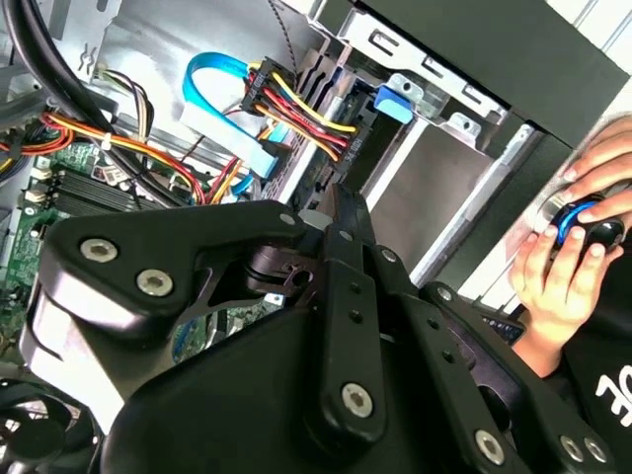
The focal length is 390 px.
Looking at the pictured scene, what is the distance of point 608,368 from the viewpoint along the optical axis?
450 mm

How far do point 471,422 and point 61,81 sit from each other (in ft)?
0.73

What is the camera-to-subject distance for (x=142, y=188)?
9.92 inches

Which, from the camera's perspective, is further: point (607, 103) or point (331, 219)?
point (607, 103)

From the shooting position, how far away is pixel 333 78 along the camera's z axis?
208 mm

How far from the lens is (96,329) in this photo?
0.07m

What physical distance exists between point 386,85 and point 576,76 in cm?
7.8

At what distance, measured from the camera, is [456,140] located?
0.24m

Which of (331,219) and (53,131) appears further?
(53,131)

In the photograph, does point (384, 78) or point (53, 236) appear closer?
point (53, 236)

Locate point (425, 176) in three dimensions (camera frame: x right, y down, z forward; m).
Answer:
(0.076, -0.041, 0.270)

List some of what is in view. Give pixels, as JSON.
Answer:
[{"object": "blue ribbon cable", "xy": [192, 88]}]

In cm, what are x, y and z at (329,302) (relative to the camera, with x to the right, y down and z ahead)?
(0.3, 1.5, 8.5)

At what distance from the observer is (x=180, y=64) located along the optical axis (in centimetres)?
29.1

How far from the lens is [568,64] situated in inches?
6.22

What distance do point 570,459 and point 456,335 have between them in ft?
0.13

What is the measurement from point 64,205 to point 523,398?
0.34m

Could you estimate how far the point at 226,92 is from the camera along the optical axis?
1.001ft
